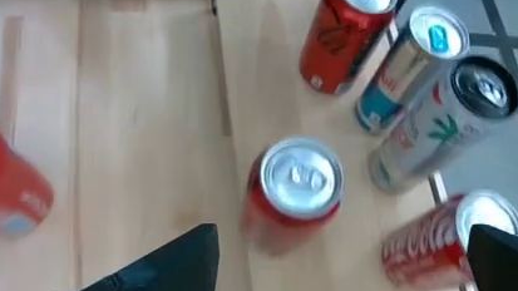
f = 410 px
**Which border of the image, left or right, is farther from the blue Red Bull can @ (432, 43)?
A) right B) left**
B

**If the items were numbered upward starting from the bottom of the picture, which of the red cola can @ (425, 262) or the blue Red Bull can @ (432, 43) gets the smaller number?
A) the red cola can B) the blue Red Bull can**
A

